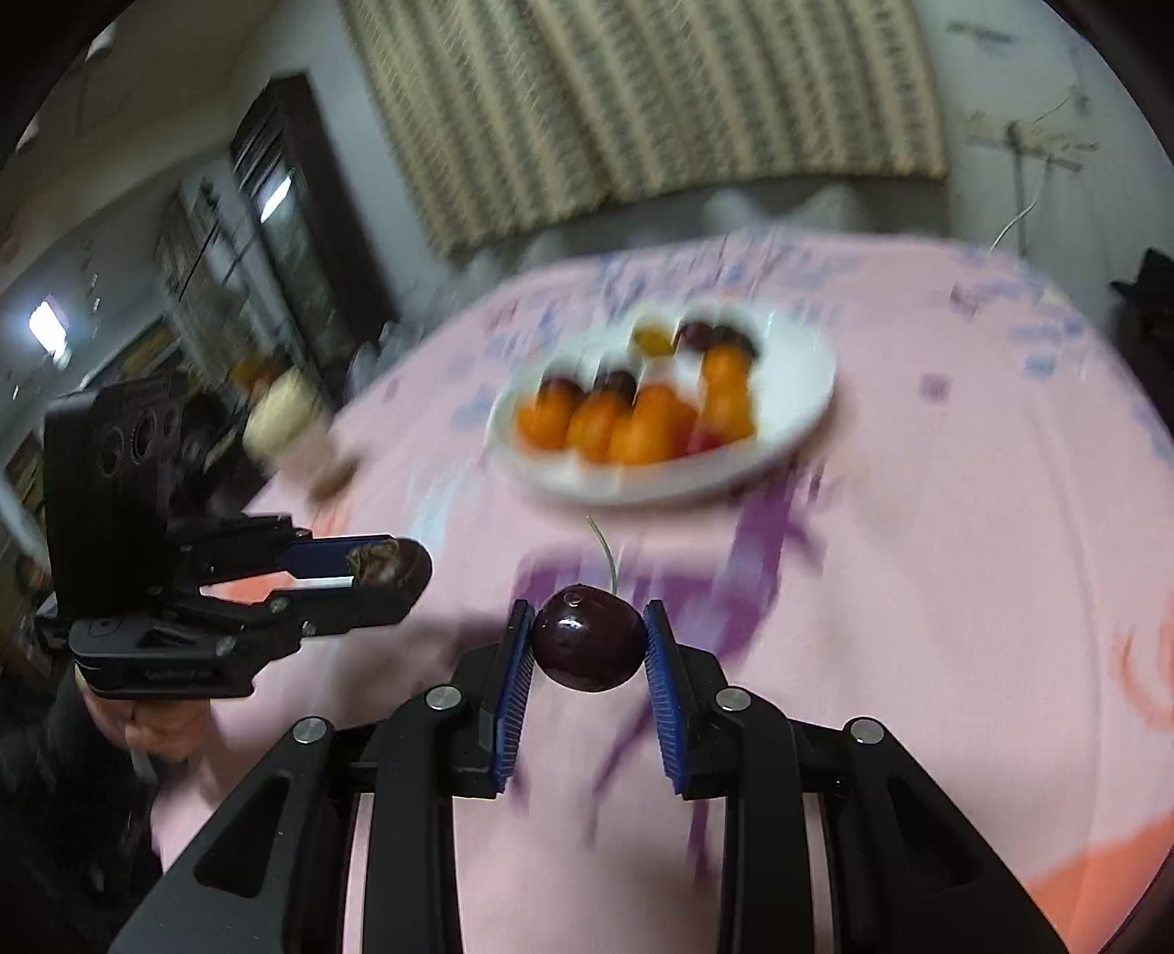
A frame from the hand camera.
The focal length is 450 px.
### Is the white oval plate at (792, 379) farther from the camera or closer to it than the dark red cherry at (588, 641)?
farther

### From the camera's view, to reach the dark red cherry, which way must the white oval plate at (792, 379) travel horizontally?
left

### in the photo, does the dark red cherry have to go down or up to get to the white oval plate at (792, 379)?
up

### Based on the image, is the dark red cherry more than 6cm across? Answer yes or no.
no

